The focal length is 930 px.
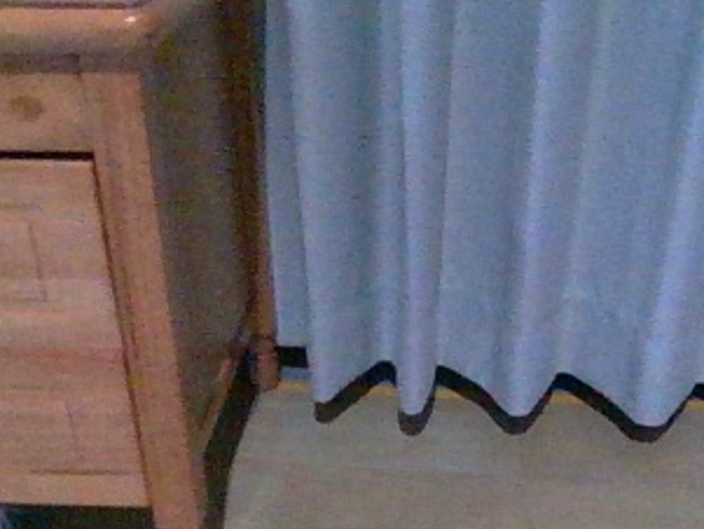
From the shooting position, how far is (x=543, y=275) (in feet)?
3.00

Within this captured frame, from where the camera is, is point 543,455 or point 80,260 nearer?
point 80,260

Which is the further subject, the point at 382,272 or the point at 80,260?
the point at 382,272

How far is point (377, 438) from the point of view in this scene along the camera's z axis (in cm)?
106.8

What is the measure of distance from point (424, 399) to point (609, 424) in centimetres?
23.8

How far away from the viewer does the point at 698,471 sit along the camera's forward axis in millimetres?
984

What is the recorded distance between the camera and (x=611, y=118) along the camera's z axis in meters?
0.86

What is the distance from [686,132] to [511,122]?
160mm

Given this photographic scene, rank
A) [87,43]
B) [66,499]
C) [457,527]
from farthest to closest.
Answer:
[457,527]
[66,499]
[87,43]

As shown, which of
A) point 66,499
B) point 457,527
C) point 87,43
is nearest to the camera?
point 87,43

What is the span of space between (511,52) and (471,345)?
309 millimetres

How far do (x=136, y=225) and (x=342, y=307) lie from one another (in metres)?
0.36

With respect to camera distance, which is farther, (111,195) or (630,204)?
(630,204)

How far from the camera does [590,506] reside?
3.069 feet

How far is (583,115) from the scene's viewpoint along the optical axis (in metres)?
0.85

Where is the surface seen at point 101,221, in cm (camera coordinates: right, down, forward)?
(-16.9, -2.8, 65.4)

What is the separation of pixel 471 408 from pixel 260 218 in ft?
1.16

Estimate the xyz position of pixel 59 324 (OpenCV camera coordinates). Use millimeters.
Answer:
(-209, 44, 684)

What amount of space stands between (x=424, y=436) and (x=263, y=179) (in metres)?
0.35

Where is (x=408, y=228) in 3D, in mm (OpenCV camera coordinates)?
(56, -34, 917)

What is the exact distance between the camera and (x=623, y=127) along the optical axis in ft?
2.85

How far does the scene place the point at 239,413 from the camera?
1.11m

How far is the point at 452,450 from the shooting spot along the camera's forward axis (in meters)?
1.04
